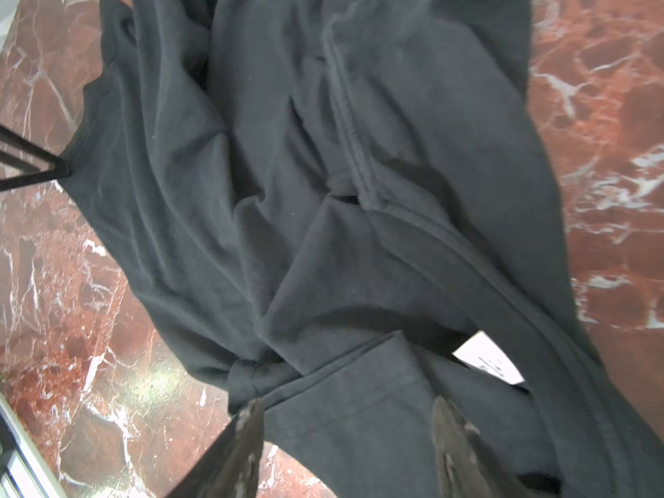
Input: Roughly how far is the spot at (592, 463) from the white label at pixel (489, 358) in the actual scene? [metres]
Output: 0.058 m.
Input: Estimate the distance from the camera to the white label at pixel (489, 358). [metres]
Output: 0.148 m.
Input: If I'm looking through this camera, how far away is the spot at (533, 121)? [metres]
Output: 0.164 m.
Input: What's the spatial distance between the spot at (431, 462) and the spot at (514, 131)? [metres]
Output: 0.179 m.
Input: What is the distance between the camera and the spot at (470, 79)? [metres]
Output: 0.165 m.
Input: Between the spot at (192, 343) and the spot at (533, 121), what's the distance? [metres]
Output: 0.291 m.
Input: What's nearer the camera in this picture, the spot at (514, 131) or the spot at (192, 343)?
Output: The spot at (514, 131).
